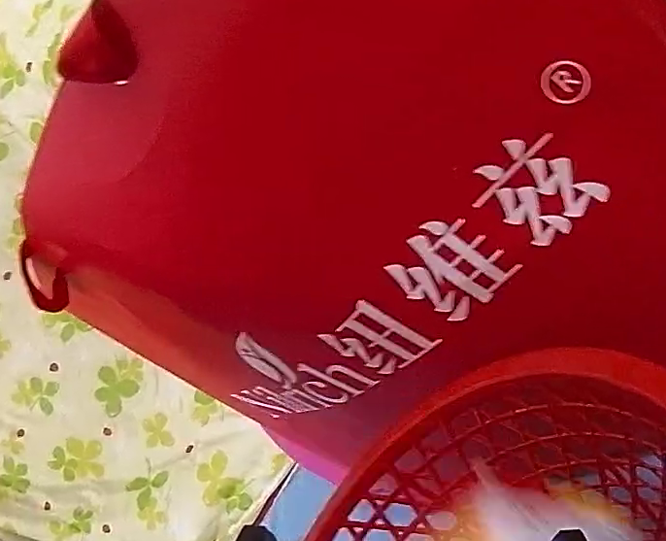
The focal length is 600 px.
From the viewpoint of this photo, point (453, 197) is 18.0 cm away.
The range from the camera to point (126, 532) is 104.6 cm.
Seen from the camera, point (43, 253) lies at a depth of 23.6 cm.
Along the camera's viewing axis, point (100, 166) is 19.4 cm out.
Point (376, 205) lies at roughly 18.7 cm from the camera.
